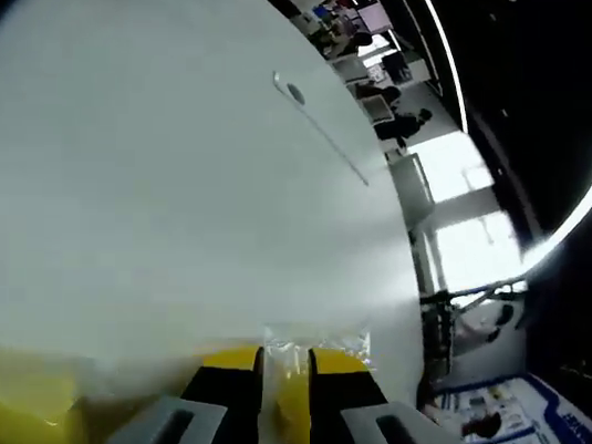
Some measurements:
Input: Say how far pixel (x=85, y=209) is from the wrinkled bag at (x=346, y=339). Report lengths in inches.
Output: 9.4
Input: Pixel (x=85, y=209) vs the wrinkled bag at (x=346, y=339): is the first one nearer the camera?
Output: Yes
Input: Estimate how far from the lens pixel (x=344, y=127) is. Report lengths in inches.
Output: 19.2
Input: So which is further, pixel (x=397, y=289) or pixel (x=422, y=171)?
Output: pixel (x=422, y=171)
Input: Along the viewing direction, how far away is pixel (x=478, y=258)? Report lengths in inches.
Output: 137.2
